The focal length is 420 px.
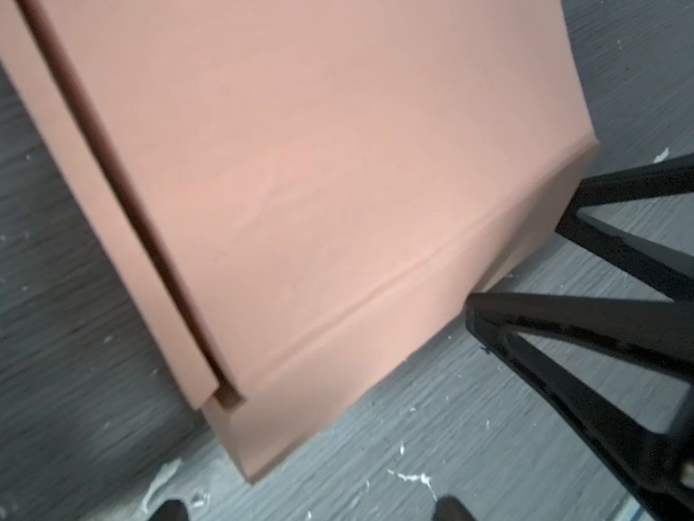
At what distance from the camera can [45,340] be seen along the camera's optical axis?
0.100 meters

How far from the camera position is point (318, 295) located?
94 mm

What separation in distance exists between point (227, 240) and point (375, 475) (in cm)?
11.7

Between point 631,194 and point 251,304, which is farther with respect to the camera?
point 631,194

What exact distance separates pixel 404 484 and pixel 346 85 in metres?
0.140

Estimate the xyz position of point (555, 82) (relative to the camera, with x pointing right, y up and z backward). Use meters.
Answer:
(0.064, 0.052, -0.143)

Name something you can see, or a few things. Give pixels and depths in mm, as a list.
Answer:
- box (295,151): 91 mm

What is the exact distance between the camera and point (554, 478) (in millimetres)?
221

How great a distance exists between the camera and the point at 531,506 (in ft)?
0.695

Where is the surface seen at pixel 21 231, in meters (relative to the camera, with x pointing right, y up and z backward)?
(-0.081, 0.007, -0.098)

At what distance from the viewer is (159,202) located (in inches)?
2.96

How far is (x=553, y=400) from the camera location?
13.8 cm

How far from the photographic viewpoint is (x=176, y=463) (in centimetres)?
11.8

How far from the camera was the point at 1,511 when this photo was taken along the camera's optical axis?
9.4 centimetres

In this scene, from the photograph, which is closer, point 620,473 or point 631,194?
point 620,473

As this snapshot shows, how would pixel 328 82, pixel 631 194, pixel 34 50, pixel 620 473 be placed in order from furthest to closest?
pixel 631 194
pixel 620 473
pixel 328 82
pixel 34 50

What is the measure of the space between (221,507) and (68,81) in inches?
4.56

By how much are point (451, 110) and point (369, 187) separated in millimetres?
34
